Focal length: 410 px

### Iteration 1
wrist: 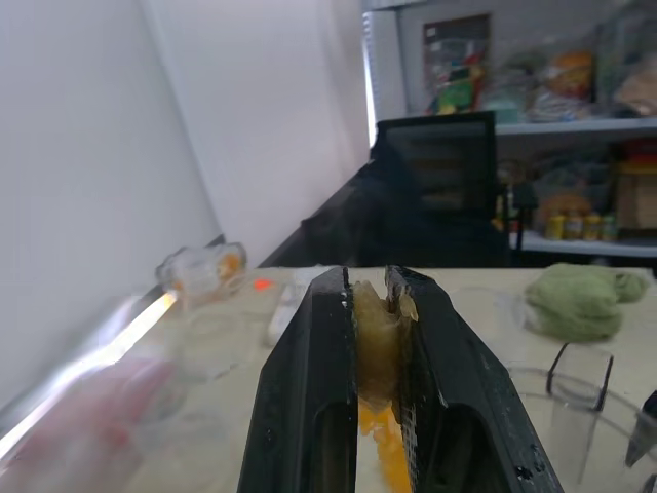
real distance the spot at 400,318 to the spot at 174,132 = 96 centimetres

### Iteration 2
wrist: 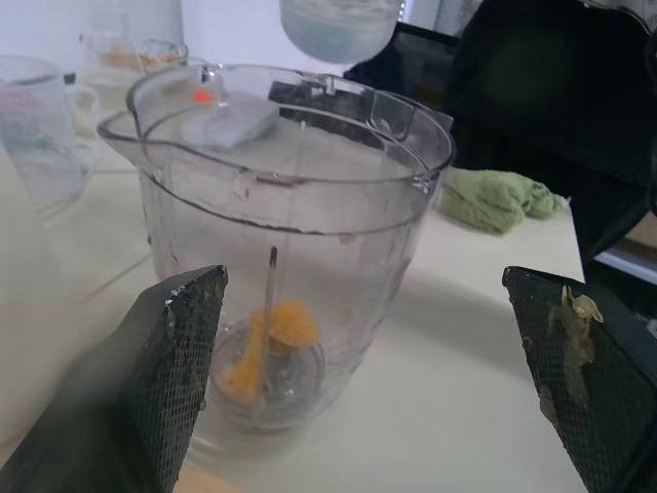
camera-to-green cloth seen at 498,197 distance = 47 centimetres
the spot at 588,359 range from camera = 7 centimetres
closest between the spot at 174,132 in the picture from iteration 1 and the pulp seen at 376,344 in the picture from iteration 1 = the pulp seen at 376,344 in the picture from iteration 1
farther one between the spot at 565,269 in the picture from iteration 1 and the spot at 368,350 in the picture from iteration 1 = the spot at 565,269 in the picture from iteration 1
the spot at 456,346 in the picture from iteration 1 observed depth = 7 centimetres
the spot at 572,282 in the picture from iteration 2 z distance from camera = 8 centimetres
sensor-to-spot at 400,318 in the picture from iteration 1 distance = 8 centimetres
